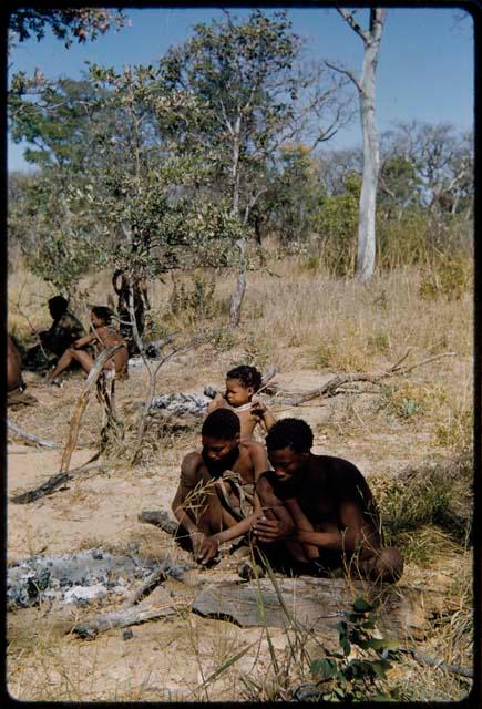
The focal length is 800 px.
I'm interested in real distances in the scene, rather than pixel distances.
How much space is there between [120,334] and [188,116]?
3547mm

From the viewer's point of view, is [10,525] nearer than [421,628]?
No

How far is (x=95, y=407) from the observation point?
714cm

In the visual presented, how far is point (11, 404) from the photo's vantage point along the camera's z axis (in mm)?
7207

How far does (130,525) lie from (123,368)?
11.2 feet

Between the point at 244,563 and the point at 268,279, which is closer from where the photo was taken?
the point at 244,563

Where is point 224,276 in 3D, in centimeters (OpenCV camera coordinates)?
(-21, -100, 1022)

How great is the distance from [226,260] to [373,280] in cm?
444

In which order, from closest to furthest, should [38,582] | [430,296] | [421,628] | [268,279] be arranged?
[421,628] → [38,582] → [430,296] → [268,279]

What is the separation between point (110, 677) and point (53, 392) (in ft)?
17.7

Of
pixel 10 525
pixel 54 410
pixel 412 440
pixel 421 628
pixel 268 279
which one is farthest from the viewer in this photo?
pixel 268 279

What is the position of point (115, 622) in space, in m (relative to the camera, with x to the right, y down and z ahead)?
(-0.48, 1.02, 3.06)

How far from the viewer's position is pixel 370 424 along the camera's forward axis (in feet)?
19.5

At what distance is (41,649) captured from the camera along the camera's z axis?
280 cm

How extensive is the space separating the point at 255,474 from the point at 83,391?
152 cm

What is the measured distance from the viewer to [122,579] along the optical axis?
3580mm

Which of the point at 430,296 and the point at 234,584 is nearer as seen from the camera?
the point at 234,584

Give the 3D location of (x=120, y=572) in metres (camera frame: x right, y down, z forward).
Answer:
(-0.55, 1.00, 3.65)

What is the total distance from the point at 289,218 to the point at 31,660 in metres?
11.2

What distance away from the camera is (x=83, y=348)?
8148 mm

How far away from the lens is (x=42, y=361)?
9305mm

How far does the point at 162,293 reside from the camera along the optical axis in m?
11.2

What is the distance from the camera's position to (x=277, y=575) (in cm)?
337
